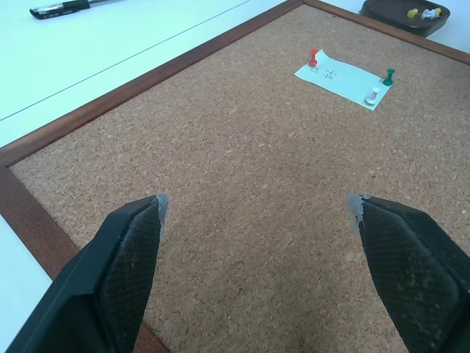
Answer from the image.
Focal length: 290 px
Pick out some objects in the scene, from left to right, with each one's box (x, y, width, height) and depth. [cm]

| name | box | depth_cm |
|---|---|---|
| framed cork board | [0, 1, 470, 351] | 19.6 |
| light blue paper note | [295, 50, 96, 60] | 25.9 |
| white push pin | [366, 87, 14, 18] | 23.9 |

